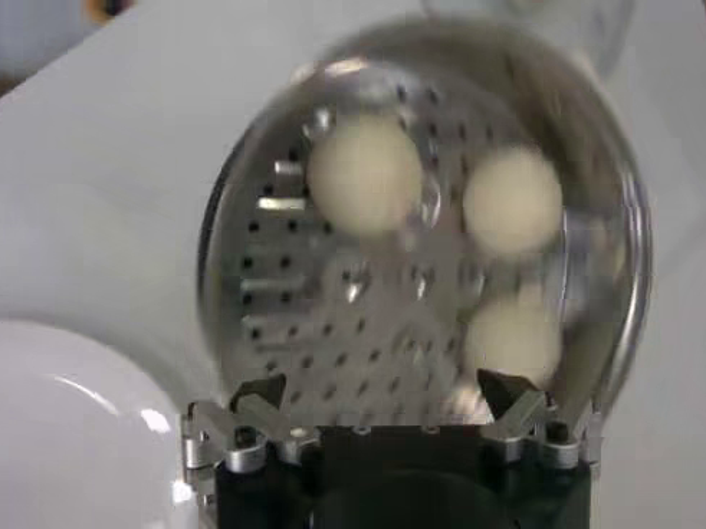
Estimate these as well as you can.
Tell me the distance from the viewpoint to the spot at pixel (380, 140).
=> approx. 11.0in
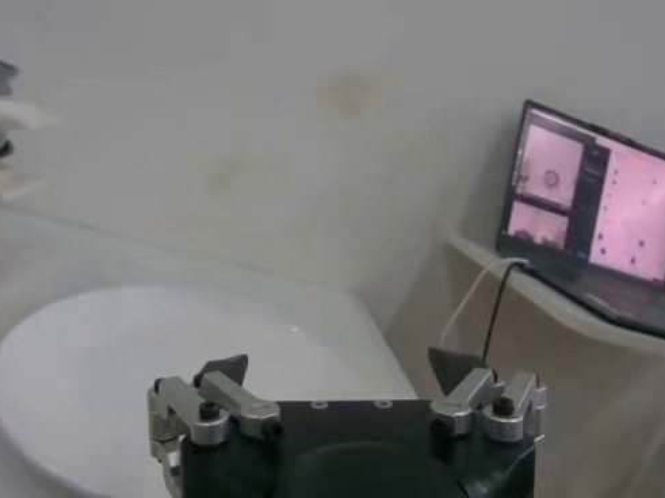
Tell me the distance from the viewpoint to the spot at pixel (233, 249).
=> approx. 29.3in
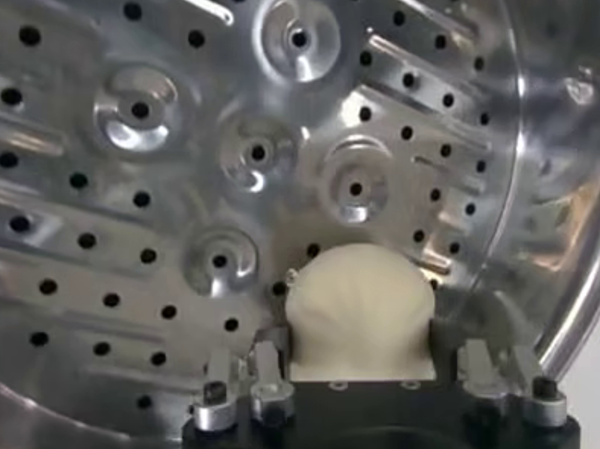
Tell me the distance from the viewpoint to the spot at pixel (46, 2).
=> approx. 7.3in
